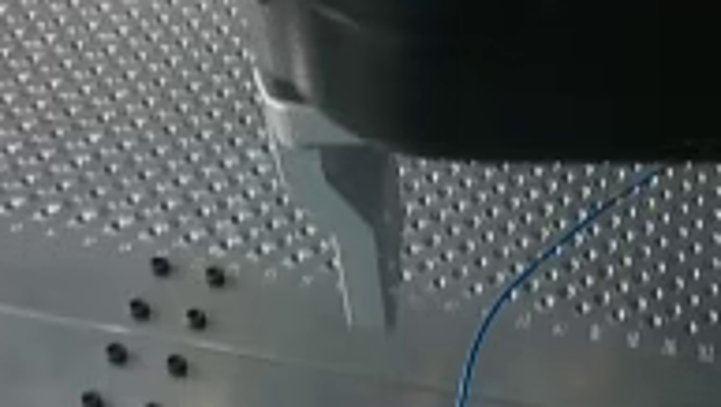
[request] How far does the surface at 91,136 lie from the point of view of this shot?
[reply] Roughly 0.698 m.
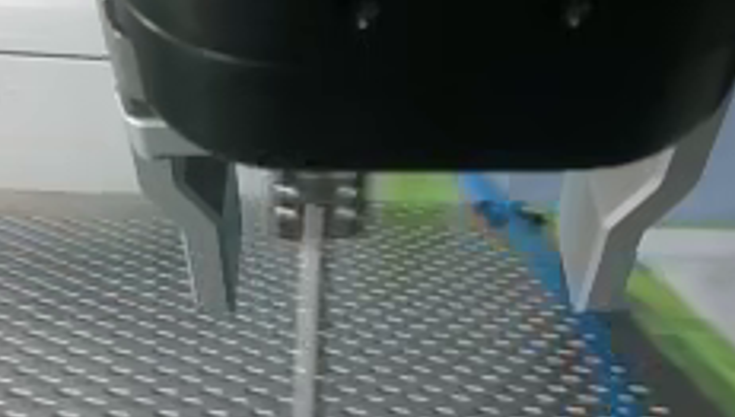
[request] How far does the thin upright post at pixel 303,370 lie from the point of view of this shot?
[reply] Roughly 0.321 m.
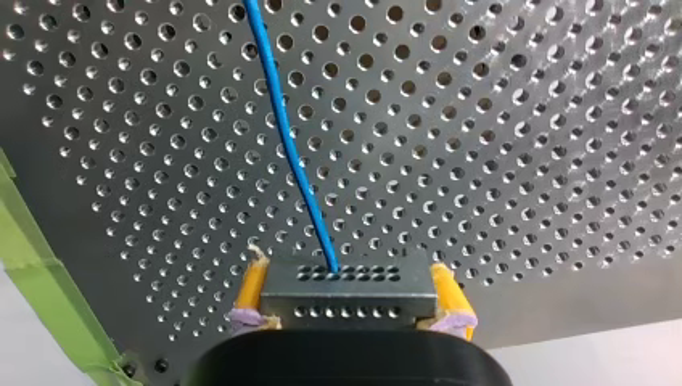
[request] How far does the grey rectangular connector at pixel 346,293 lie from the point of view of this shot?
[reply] Roughly 0.118 m.
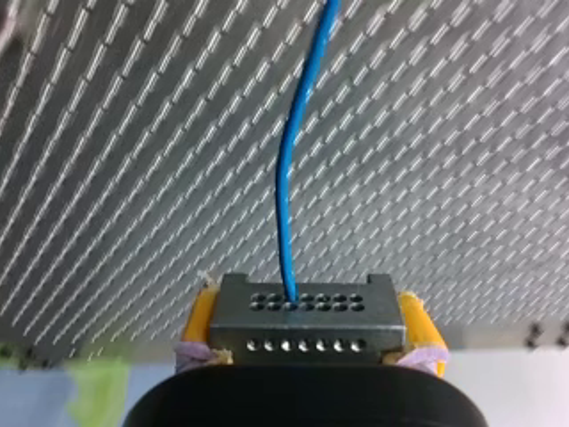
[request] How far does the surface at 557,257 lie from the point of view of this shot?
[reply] Roughly 0.398 m.
